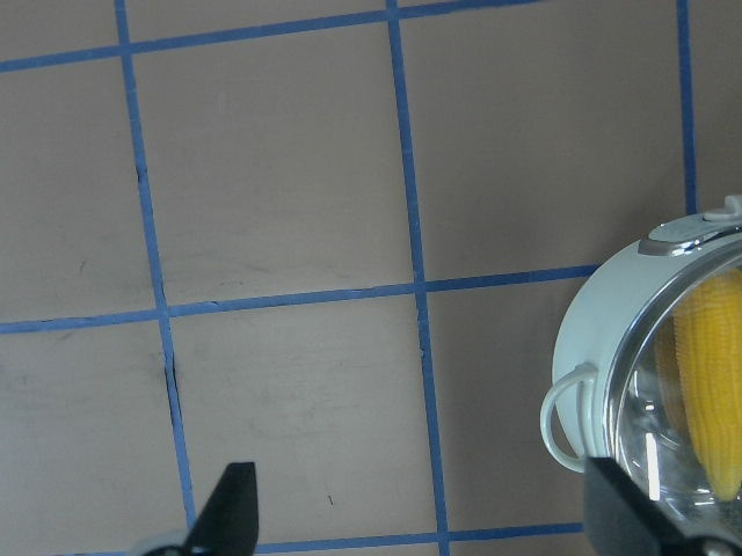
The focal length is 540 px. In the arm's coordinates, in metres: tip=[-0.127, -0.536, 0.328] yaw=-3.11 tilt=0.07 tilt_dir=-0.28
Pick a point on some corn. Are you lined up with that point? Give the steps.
Corn: at (707, 317)
Spot straight below the gripper: (411, 312)
Offset right in the image ~ 0.210 m
Offset up in the image ~ 0.009 m
Image right, in the arm's axes = (cos(yaw), sin(yaw)) = (cos(-3.11), sin(-3.11)) = (-1.000, -0.032)
Image up, in the arm's axes = (-sin(yaw), cos(yaw)) = (0.032, -1.000)
Move = offset right * image right + offset up * image up = 0.210 * (-1.000, -0.032) + 0.009 * (0.032, -1.000) = (-0.210, -0.016) m
Goal = tip + move = (-0.127, -0.536) + (-0.210, -0.016) = (-0.337, -0.552) m
Length of the move = sqrt((-0.210)**2 + (-0.016)**2) = 0.211 m
Lined up (within 0.02 m)? 0.211 >= 0.02, so no
